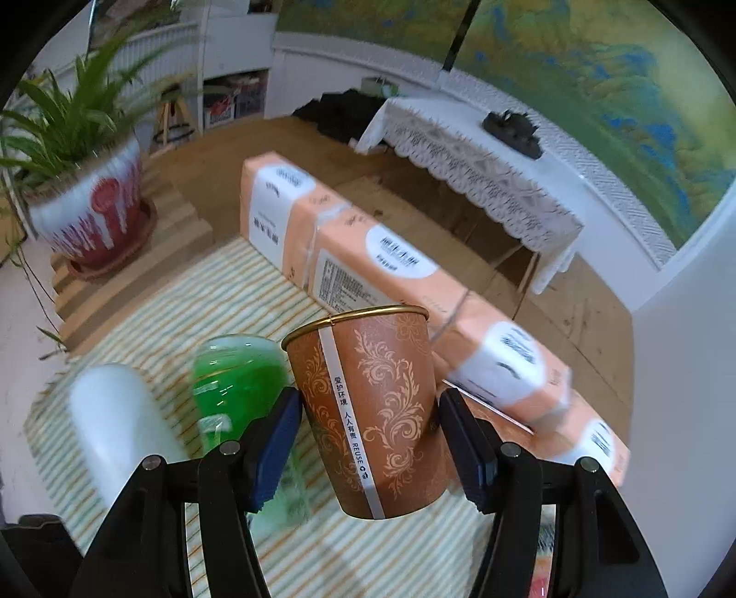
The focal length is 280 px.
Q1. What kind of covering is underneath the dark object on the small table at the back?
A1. A white lace tablecloth

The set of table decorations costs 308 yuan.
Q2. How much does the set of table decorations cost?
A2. The set of table decorations costs 308 yuan.

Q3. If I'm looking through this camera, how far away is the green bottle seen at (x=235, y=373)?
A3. 14.3 cm.

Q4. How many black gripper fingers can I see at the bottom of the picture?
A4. Two

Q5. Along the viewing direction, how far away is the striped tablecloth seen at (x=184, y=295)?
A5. 22.5 cm.

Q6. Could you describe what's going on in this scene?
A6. A black gripper is holding a patterned brown cup above a table with a striped cloth. Orange and white packages are lined up behind it, with a green bottle and a blurry white cylindrical object to the left. In the background there are a leafy potted plant, a small table with a white lace cloth, and a green and blue painting on the wall.

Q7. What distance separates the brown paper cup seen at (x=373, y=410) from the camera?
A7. 9.9 cm.

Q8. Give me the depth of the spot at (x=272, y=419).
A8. 9.0 cm.

